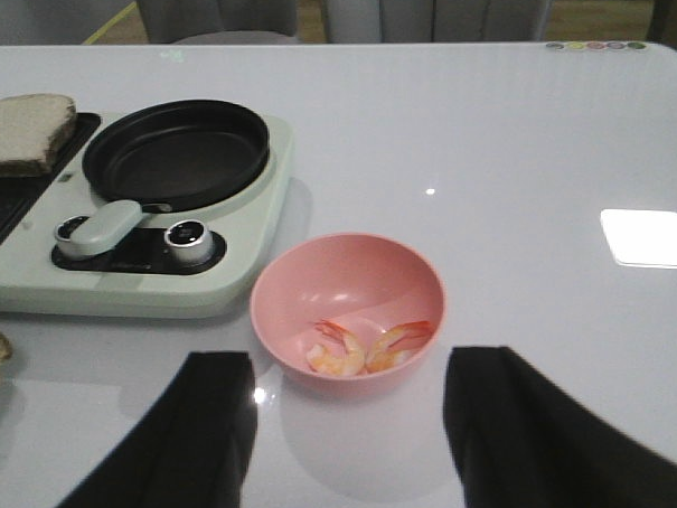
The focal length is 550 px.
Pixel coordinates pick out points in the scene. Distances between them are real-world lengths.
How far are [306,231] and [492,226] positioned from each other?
172 millimetres

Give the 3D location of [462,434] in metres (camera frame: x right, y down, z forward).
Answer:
(0.023, 0.033, 0.104)

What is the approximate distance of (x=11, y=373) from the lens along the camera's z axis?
16.25 inches

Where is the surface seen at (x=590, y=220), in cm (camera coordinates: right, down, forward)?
(23.0, -3.0, 50.5)

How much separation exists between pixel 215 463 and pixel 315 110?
0.63 metres

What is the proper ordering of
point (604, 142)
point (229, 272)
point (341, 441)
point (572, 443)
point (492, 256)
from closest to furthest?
point (572, 443) → point (341, 441) → point (229, 272) → point (492, 256) → point (604, 142)

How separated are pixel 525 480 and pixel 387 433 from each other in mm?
291

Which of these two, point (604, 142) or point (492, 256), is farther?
point (604, 142)

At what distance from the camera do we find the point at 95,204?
18.12 inches

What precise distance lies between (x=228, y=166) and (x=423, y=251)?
191 mm

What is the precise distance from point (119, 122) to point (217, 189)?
151 mm

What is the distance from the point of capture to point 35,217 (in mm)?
453

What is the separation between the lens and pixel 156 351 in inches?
16.55

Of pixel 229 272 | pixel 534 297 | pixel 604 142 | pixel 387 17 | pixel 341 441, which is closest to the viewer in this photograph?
pixel 341 441

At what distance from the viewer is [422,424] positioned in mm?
365

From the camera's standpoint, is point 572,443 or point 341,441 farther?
point 341,441

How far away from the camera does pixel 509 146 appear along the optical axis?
0.60m

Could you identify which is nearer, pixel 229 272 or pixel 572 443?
pixel 572 443

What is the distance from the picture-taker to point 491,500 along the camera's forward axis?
0.09m

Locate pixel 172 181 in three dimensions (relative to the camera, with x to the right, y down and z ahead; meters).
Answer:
(-0.145, -0.063, 0.483)

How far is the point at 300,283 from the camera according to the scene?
41.1 cm

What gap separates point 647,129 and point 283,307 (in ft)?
1.55

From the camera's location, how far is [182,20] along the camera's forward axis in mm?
1638
